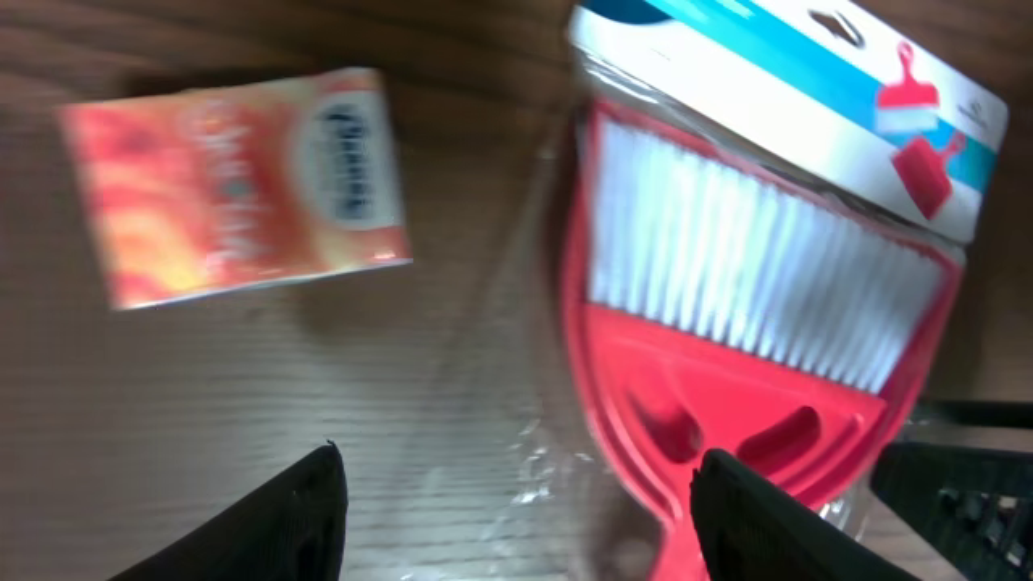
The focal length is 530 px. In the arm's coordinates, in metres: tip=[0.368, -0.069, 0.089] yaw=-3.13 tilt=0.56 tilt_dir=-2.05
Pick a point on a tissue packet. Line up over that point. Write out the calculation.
Tissue packet: pixel (234, 184)
Spot straight below the gripper: (445, 397)
Offset right in the picture ≈ -0.059 m
Offset up in the picture ≈ 0.061 m
Picture right, in the arm's axes = (cos(yaw), sin(yaw)) = (cos(-3.13), sin(-3.13)) = (-1.000, -0.012)
Picture up, in the arm's axes = (-sin(yaw), cos(yaw)) = (0.012, -1.000)
Move = offset right * picture right + offset up * picture up = -0.059 * (-1.000, -0.012) + 0.061 * (0.012, -1.000) = (0.060, -0.060) m
New position = tip + move = (0.368, -0.069) + (0.060, -0.060) = (0.428, -0.129) m
Distance to move = sqrt(0.060^2 + (-0.060)^2) = 0.085 m
Lined up before the move (within 0.02 m)? 0.085 >= 0.02, so no
